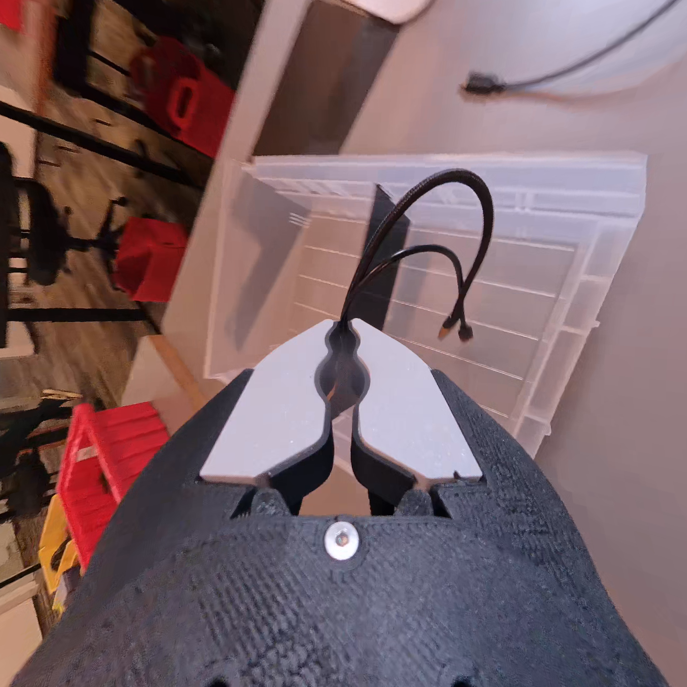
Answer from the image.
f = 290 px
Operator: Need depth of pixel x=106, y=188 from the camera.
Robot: Roughly 231.7 cm.
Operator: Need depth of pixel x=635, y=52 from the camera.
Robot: Roughly 18.7 cm.
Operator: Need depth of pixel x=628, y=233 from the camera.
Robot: Roughly 16.2 cm.
